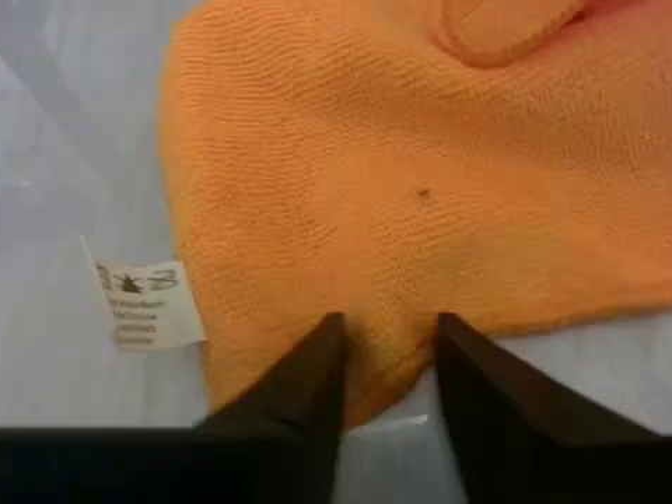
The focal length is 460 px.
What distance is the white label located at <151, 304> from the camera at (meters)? About 0.105 meters from the camera.
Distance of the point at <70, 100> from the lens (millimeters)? The depth is 132 millimeters.
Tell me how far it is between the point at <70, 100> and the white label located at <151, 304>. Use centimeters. My estimate is 7.0 centimeters.
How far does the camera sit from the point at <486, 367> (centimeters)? That's 7.6 centimeters.
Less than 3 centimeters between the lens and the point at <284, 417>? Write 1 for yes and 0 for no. 0
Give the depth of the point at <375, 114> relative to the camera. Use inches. Its depth is about 4.9 inches.
